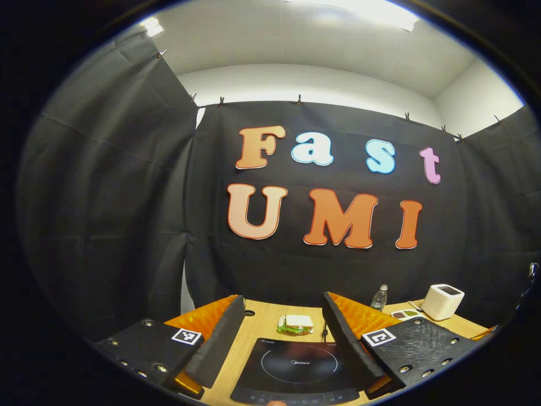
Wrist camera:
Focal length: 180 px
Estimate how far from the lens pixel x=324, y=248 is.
Approximately 0.740 meters
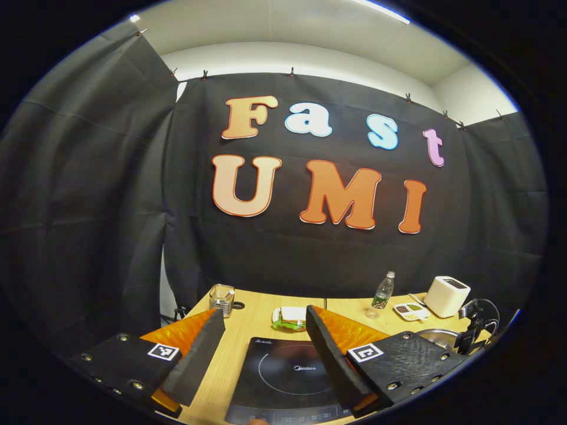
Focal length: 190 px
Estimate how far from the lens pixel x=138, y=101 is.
Approximately 0.413 meters
